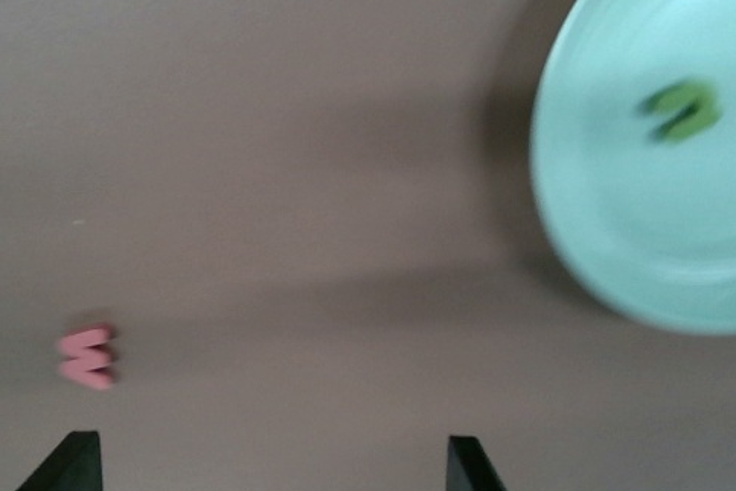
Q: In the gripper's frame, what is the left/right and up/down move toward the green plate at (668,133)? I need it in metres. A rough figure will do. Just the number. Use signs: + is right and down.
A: (0.17, -0.09)
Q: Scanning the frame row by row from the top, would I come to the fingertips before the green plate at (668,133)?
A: no
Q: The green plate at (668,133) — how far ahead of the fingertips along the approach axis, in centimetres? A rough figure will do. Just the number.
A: 11
